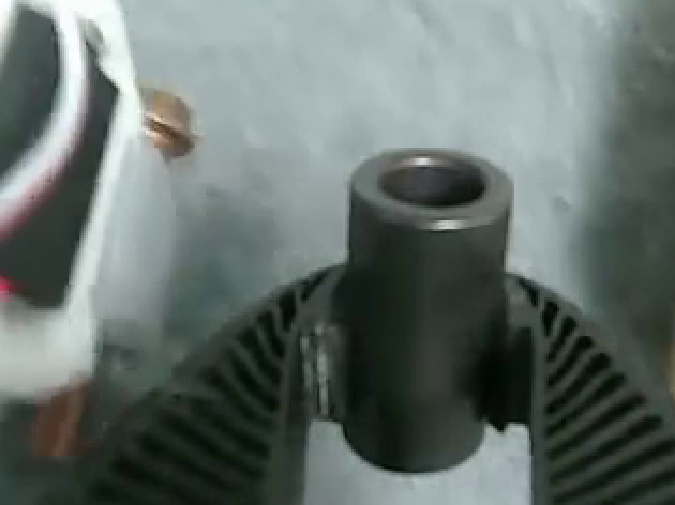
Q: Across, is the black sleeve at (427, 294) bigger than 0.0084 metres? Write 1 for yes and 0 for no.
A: 1
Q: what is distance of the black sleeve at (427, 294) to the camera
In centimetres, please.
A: approximately 10.6 centimetres
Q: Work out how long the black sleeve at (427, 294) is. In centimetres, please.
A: approximately 3.9 centimetres
